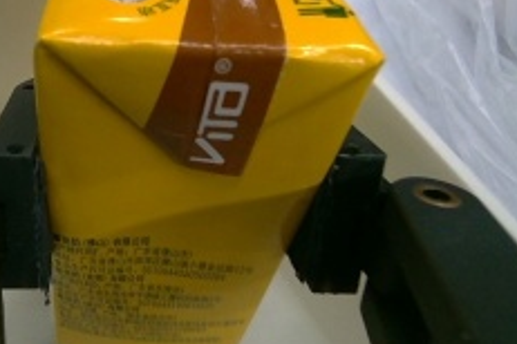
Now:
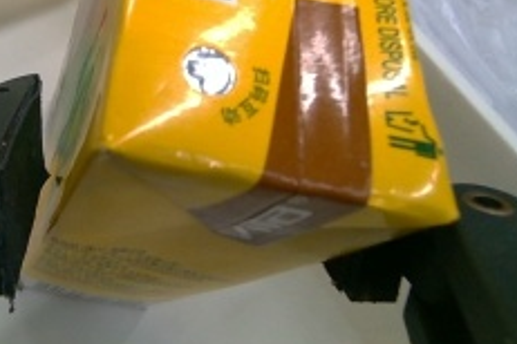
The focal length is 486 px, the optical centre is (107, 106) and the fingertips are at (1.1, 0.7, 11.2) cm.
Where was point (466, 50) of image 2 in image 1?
[495, 132]
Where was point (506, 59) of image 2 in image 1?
out of view
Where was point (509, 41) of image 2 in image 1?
out of view
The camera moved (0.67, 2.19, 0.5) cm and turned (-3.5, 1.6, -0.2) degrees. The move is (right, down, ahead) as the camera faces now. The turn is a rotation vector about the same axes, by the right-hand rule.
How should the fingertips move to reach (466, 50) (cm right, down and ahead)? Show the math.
In image 1: (495, 132)
Lens distortion: small
Corrected for the turn = (495, 132) rotated by (3.5, -1.6, 0.2) degrees = (473, 103)
Shift in y = 103 − 50 = 53 px
Pixels from centre = 103 − 106 = -3 px
Depth = (focal length × move down − pixels from centre × move ahead) / shift = (486 × 2.19 − (-3) × 0.5) / 53 = (1064.34 − (-1.5)) / 53 = 1065.84 / 53 = 20.1 cm
Right of the camera ≈ 15.1 cm
Down from the camera ≈ -2.3 cm
From the fingertips = (right, down, depth) − fingertips = (15.1, -2.3, 20.1) − (1.1, 0.7, 11.2) = (14.0, -3.0, 8.9) cm
Would the fingertips close on that exact spot? no
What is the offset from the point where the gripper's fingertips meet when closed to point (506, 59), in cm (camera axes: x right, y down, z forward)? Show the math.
In image 1: out of view, so can't triangulate
Depth by eye ≈ 19.5 cm
Right of the camera ≈ 16.2 cm
Down from the camera ≈ -1.9 cm
From the fingertips = (right, down, depth) − fingertips = (16.2, -1.9, 19.5) − (1.1, 0.7, 11.2) = (15.1, -2.6, 8.3) cm
Would the fingertips close on that exact spot? no
